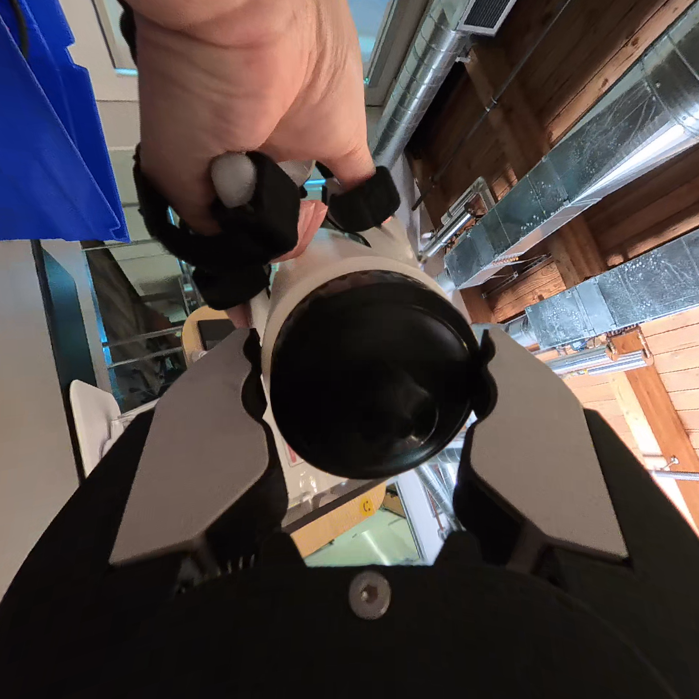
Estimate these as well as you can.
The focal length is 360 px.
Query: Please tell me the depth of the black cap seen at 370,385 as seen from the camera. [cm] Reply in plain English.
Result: That's 10 centimetres.
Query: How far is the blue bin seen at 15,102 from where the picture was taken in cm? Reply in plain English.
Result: Around 22 centimetres.
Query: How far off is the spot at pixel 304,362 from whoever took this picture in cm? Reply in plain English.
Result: I'd estimate 10 centimetres.
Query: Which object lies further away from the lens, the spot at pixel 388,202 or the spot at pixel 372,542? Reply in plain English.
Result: I think the spot at pixel 372,542.
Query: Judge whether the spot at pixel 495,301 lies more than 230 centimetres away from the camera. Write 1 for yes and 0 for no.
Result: 1
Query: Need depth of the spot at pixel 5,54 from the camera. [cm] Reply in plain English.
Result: Somewhere near 20 centimetres.
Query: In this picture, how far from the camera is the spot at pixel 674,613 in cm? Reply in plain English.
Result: Roughly 5 centimetres from the viewpoint.
